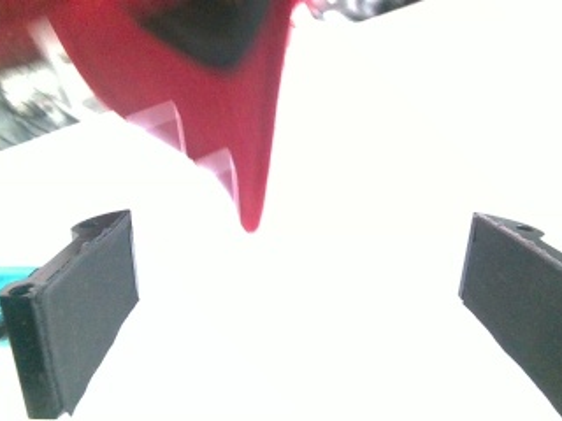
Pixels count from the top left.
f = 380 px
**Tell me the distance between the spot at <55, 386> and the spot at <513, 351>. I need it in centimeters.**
9.1 centimeters.

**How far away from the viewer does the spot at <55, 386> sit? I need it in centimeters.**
6.2 centimeters.

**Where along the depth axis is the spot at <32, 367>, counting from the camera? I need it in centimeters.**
6.0 centimeters.

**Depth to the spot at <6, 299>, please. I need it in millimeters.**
58 millimeters.

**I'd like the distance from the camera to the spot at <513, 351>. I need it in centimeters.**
8.4 centimeters.

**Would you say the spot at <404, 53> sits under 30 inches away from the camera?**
Yes.

